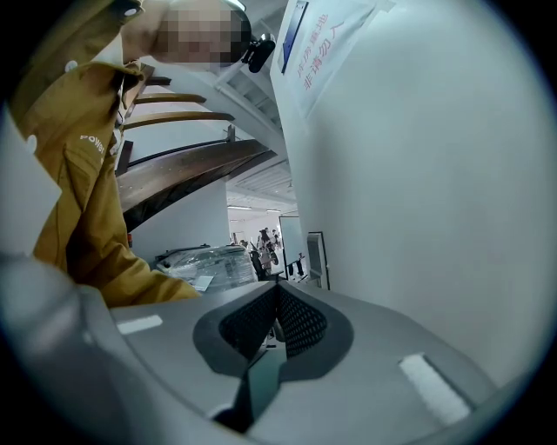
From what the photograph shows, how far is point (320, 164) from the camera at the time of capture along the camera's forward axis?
9.89 inches

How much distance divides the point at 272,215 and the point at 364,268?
14.437 feet

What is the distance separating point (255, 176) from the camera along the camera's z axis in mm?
2610

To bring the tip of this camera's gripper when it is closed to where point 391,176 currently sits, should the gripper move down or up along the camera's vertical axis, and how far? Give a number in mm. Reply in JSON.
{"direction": "up", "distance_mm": 103}

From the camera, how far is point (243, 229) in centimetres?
410.9

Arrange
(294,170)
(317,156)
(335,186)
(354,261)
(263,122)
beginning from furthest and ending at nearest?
(263,122), (294,170), (317,156), (335,186), (354,261)

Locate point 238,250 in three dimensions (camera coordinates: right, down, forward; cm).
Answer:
(-34.1, 25.4, 105.0)

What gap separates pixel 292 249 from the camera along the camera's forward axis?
2.518 m

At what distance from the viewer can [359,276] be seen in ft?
0.586

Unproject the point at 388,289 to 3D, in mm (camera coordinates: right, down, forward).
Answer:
(140, 89, 127)

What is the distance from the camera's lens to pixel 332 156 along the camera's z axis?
210mm

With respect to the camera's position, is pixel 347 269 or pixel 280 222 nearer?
pixel 347 269

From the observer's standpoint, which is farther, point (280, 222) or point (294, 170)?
point (280, 222)

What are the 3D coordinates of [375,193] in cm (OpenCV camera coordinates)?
(12.2, -3.4, 14.3)

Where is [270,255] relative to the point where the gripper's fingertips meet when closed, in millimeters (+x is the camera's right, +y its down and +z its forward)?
(-266, 1063, 3894)

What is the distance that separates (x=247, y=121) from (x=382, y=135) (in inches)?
58.23

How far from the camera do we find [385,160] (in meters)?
0.119

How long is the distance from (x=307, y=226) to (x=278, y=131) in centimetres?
160.3

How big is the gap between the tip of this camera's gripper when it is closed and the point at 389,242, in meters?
0.144

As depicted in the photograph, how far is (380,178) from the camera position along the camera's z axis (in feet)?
0.432

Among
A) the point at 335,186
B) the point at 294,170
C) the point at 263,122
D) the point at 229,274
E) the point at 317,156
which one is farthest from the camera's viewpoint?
the point at 263,122

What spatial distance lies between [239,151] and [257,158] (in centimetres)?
91.9

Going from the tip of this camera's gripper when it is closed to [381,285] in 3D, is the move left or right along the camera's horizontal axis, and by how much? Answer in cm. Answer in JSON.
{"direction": "right", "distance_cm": 14.4}

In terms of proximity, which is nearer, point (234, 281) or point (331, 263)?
point (331, 263)

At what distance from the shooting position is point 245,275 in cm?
102.3

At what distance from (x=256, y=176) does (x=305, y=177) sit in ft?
8.323

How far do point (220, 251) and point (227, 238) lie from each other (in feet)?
5.254
